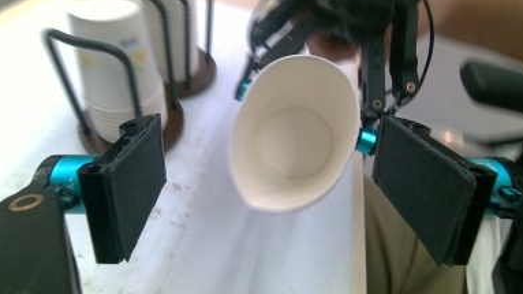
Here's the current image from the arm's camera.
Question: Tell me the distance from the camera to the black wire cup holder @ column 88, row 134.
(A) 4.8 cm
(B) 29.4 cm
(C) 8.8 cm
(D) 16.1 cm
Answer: B

